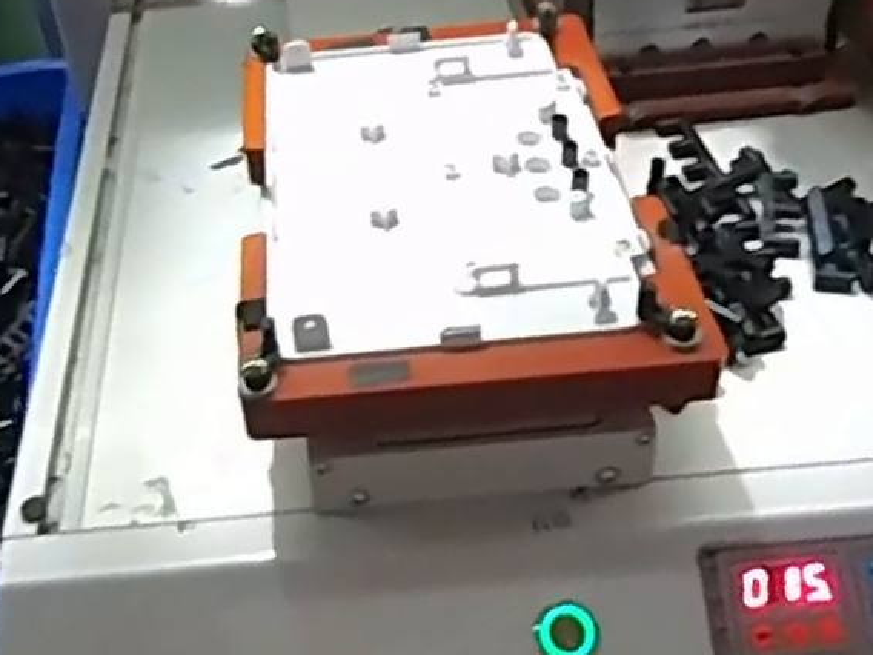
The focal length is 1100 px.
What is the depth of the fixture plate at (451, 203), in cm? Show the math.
Endpoints: (237, 341), (727, 341)
Actual span ≈ 19.6 cm
Apparent span = 727 - 237 = 490 px
Distance from the camera = focal length * actual span / apparent span = 1100 * 19.6 / 490 = 44.0 cm
